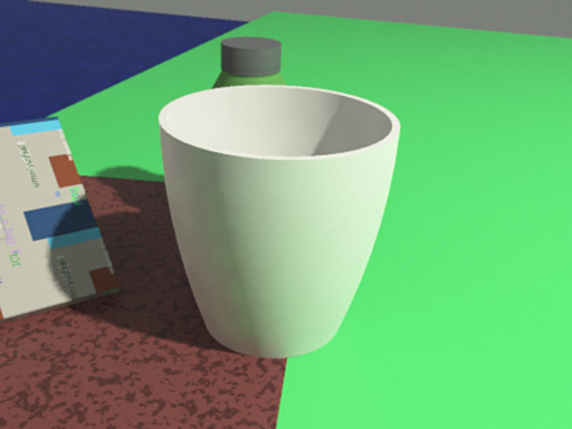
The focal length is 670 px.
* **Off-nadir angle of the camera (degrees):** 64
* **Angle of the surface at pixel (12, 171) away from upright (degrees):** 52
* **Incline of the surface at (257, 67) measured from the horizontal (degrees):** 90
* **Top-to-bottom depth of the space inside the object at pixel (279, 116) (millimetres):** 86
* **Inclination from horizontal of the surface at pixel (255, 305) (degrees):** 77
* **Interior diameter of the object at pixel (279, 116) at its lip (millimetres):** 86
